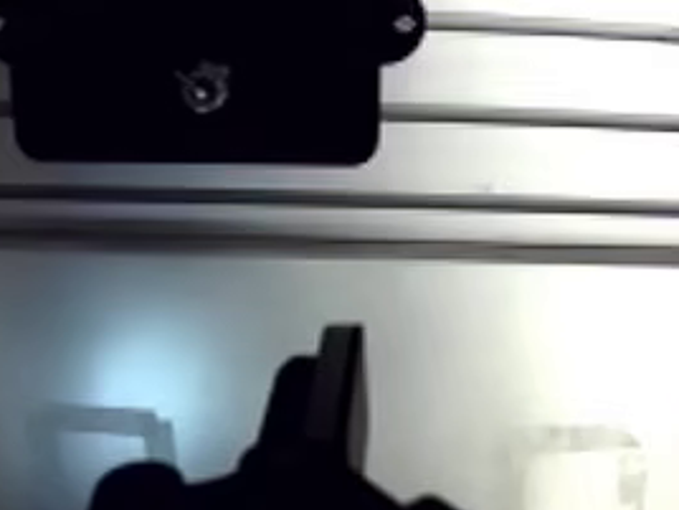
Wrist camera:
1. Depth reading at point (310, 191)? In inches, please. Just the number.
21.1
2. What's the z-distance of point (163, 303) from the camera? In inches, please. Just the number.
21.8
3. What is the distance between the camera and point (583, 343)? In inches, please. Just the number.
21.7
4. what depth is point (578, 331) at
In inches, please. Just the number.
21.5
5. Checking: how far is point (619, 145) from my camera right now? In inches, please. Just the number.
20.3
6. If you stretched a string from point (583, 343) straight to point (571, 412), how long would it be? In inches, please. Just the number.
1.8
